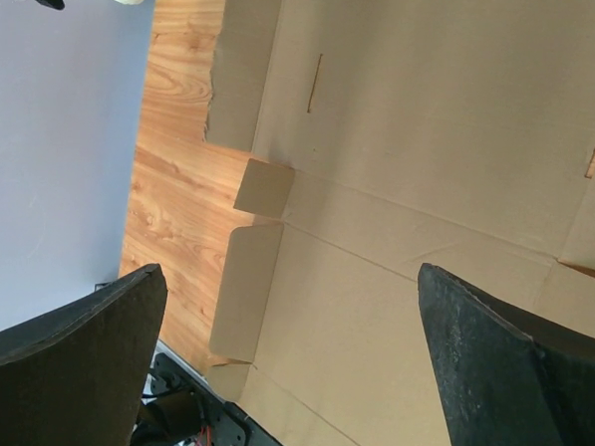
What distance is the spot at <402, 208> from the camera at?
0.388 metres.
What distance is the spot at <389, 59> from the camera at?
0.388 metres.
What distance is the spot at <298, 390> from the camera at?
0.474 metres.
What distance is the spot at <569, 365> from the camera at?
0.067 metres.
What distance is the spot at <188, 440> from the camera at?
0.593 metres.
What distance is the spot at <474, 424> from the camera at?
0.102 metres.
